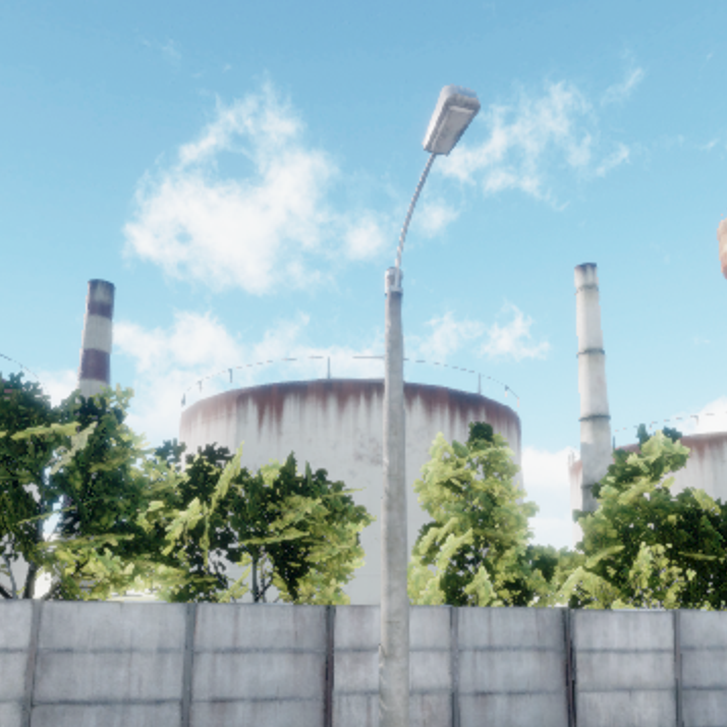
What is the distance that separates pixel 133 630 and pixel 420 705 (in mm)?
6293

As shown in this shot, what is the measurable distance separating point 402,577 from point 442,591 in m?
9.21

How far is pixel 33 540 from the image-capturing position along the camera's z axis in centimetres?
1329

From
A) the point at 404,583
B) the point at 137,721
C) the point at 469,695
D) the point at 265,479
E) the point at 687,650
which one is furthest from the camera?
the point at 265,479

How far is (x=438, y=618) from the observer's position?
1391 centimetres

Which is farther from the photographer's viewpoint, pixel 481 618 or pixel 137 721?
pixel 481 618

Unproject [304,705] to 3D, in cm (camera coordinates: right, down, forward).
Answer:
(-121, 704, 1230)

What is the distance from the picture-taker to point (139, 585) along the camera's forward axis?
14265 mm

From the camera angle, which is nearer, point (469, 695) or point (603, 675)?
point (469, 695)

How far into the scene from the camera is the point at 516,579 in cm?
1736

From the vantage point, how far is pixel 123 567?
50.8 feet

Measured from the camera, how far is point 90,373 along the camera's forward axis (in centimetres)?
7086

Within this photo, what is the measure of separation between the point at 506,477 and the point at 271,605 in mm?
7972

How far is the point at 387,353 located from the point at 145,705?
8165 millimetres

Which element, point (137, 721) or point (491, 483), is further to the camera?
point (491, 483)

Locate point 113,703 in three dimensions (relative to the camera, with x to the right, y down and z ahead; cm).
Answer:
(-478, 650, 1118)

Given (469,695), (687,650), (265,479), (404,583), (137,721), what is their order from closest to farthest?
1. (404,583)
2. (137,721)
3. (469,695)
4. (687,650)
5. (265,479)

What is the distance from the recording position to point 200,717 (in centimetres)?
1160

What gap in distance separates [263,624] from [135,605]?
259 cm

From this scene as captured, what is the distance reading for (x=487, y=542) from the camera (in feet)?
57.7

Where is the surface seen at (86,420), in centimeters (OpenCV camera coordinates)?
(-759, 166, 1723)

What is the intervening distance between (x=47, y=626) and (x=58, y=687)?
1.15 m

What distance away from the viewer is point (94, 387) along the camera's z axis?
70497mm
